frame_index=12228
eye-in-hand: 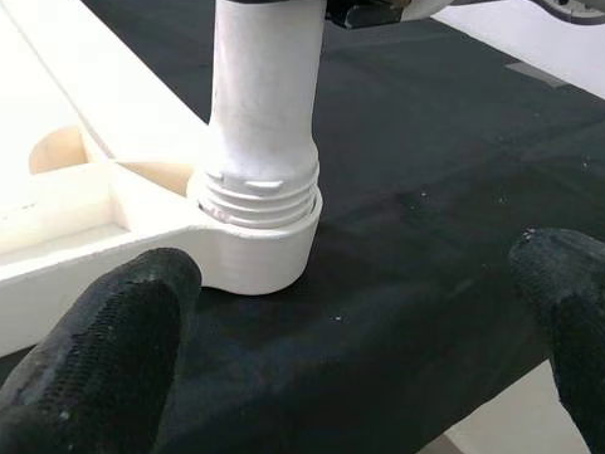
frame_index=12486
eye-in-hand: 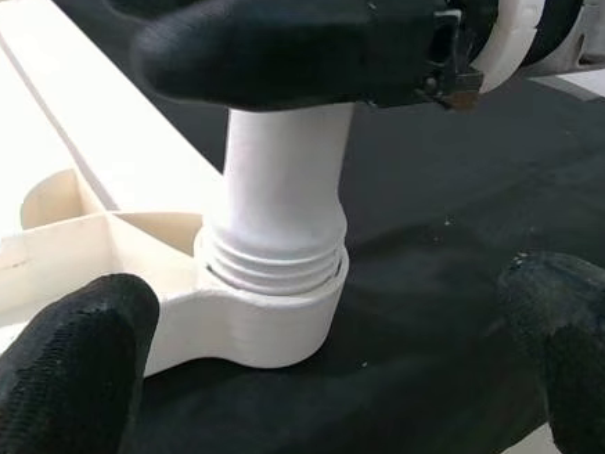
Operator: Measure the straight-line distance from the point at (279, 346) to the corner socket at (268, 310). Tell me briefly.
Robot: About 1.5 centimeters apart.
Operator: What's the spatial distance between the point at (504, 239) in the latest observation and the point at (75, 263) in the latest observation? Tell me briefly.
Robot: 21.8 centimeters
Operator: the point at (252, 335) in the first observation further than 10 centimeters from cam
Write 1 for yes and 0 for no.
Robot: 1
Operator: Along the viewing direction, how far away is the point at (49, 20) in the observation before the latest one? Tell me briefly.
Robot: Maybe 38.7 centimeters.
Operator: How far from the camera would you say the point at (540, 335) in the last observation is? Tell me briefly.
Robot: 8.8 centimeters from the camera.
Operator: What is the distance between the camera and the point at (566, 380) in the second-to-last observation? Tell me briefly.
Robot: Close to 8.2 centimeters.
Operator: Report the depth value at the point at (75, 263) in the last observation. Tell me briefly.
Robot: 20.8 centimeters, roughly.
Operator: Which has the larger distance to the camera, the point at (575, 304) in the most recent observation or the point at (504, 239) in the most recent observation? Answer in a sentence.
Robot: The farther one is the point at (504, 239) in the most recent observation.
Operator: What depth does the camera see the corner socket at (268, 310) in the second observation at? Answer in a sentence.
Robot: The corner socket at (268, 310) in the second observation sits about 20.4 centimeters away.
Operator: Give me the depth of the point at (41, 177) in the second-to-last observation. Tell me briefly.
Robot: Depth: 20.5 centimeters.
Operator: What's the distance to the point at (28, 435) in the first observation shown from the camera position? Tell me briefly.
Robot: About 5.8 centimeters.
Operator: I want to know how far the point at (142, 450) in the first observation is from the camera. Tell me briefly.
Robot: I'd estimate 7.5 centimeters.
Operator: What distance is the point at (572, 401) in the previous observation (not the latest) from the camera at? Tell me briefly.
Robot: It's 8.1 centimeters away.
